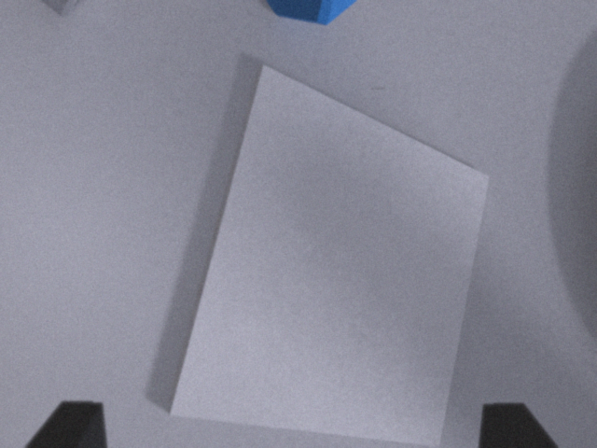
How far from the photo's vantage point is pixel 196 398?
135mm

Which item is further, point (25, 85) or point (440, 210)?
point (440, 210)

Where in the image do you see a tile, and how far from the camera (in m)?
(331,275), 0.156 m

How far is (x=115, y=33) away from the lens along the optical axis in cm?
13.0

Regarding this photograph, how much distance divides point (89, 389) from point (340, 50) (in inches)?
4.60

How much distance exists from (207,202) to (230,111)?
0.025m

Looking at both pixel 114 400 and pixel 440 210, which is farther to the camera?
pixel 440 210

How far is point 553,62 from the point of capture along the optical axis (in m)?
0.218

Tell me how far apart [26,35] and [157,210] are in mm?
48

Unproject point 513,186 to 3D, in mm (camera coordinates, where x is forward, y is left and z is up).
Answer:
(204, -81, 14)

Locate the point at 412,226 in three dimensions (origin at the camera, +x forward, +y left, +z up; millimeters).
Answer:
(173, -37, -1)

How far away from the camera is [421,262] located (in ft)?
0.571

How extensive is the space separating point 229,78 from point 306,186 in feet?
0.118

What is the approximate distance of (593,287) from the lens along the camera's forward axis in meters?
0.229

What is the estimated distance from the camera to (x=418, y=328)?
17.3 centimetres

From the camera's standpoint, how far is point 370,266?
16.4cm

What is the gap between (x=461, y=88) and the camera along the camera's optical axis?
19.1cm

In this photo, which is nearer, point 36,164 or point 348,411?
point 36,164
